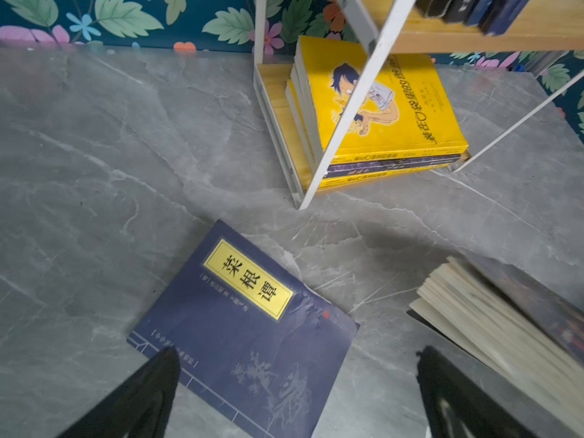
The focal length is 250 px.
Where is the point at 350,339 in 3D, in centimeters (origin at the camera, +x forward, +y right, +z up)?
(25.3, 6.1, -11.8)

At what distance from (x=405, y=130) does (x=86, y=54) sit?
0.431 meters

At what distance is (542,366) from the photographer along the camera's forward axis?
0.488 ft

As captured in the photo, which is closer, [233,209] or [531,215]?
[233,209]

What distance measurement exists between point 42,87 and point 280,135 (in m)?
0.291

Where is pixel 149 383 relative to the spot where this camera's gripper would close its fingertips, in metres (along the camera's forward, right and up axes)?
(-0.017, -0.046, 0.004)

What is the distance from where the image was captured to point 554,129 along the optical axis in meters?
0.526

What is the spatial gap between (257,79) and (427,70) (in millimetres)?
240

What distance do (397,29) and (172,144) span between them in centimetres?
27.9

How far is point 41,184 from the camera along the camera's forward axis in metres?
0.264

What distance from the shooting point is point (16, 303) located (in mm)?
222

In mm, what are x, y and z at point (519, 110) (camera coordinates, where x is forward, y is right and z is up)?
(523, 503, 224)

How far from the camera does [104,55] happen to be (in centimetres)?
34.7

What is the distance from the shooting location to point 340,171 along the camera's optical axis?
27.4 cm

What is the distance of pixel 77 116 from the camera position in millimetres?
302

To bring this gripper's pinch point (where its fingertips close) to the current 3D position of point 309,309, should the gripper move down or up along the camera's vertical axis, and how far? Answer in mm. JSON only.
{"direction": "down", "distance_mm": 37}

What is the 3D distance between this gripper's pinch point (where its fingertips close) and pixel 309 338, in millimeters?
167

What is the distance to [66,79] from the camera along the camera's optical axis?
31.9cm

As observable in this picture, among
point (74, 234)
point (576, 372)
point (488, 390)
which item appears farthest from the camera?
point (488, 390)

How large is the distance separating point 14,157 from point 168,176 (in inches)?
5.94

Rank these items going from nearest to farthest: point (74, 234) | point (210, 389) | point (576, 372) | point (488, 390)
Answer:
1. point (576, 372)
2. point (210, 389)
3. point (74, 234)
4. point (488, 390)

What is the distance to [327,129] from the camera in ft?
0.875

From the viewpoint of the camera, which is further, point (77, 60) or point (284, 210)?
point (77, 60)

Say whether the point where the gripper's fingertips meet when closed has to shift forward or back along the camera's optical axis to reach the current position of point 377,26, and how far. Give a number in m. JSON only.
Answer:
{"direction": "forward", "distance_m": 0.034}

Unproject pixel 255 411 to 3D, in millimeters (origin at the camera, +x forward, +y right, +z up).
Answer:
(219, -32, -162)

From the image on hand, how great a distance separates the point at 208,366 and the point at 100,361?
9.2 cm

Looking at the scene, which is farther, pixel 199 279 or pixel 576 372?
pixel 199 279
